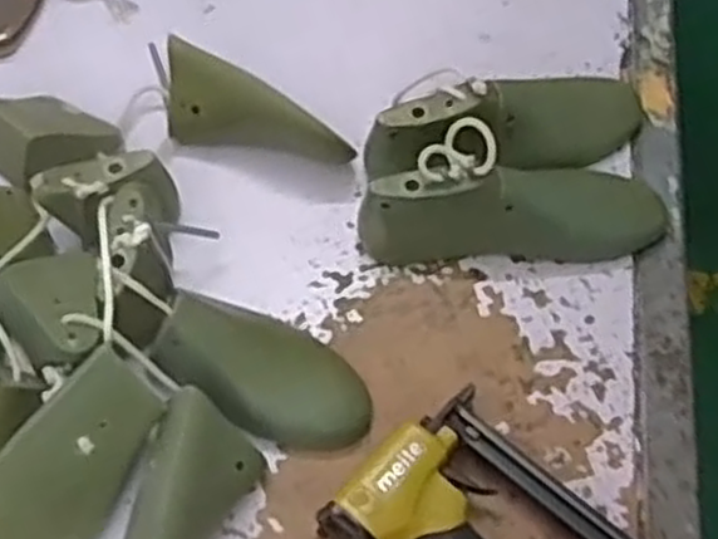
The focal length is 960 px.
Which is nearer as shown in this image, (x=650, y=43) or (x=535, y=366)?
(x=535, y=366)

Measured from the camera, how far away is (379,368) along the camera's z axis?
72.5 centimetres

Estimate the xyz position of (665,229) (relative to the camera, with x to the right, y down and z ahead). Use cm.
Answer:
(24.9, -3.3, 78.5)

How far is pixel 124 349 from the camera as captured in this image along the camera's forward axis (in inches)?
26.25

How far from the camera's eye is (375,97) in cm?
88.4

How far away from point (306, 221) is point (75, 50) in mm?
286

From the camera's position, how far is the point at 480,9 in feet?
2.985

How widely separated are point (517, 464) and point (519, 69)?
1.258 feet

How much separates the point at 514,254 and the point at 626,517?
0.217m

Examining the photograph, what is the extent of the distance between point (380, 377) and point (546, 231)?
17.6 centimetres

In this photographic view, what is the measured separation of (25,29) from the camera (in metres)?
0.883

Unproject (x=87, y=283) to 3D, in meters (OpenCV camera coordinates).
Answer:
(-0.194, 0.009, 0.684)

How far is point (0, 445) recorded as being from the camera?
0.623 m

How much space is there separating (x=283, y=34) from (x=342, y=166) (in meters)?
0.181

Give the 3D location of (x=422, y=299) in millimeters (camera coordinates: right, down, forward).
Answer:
(49, 23, 759)

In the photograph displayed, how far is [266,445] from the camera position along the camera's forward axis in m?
0.690

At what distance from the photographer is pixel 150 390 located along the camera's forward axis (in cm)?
65.7

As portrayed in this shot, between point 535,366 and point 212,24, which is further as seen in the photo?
point 212,24

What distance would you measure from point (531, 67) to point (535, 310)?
0.823 feet

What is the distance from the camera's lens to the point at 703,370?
1.559 meters
